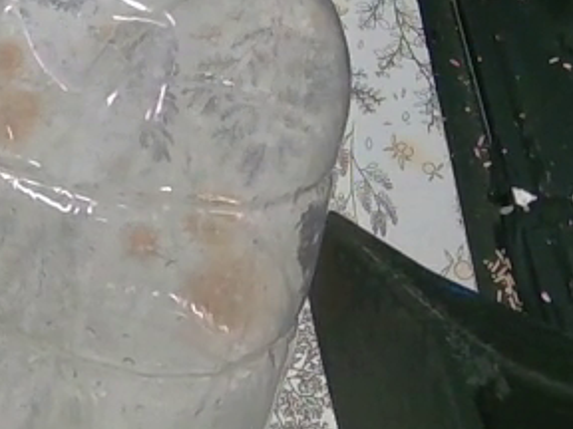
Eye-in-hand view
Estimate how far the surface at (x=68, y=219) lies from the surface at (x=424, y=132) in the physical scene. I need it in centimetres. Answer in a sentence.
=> The surface at (x=424, y=132) and the surface at (x=68, y=219) are 31.6 centimetres apart.
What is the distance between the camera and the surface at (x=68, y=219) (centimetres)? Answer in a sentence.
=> The surface at (x=68, y=219) lies at roughly 9.9 centimetres from the camera.
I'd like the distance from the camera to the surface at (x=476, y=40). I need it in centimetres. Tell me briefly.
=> The surface at (x=476, y=40) is at a depth of 42.4 centimetres.
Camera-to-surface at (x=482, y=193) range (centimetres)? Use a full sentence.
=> The distance from the camera to the surface at (x=482, y=193) comes out to 39.1 centimetres.
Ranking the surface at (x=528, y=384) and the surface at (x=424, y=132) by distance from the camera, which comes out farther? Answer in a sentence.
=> Given the surface at (x=528, y=384) and the surface at (x=424, y=132), the farther one from the lens is the surface at (x=424, y=132).
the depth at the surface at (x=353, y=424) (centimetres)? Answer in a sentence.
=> From the viewpoint of this photo, the surface at (x=353, y=424) is 12.9 centimetres away.
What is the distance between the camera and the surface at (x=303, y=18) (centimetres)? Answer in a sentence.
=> Along the camera's viewing axis, the surface at (x=303, y=18) is 10.3 centimetres out.
